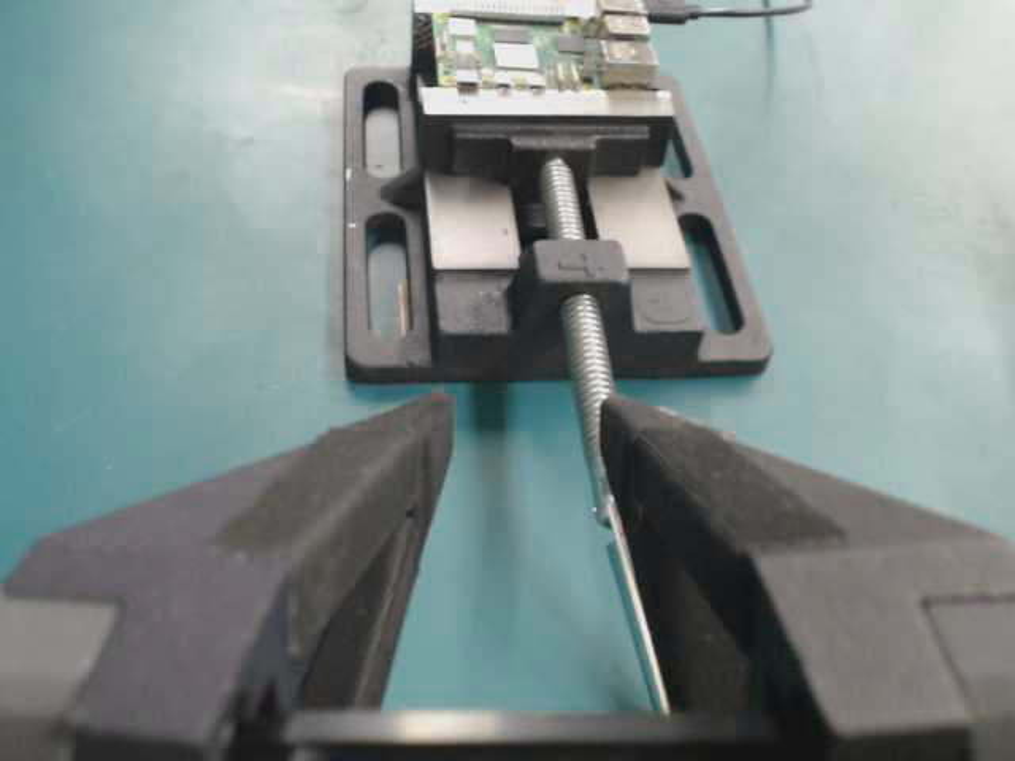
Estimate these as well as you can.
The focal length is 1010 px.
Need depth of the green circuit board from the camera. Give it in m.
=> The camera is 0.435 metres from the green circuit board.
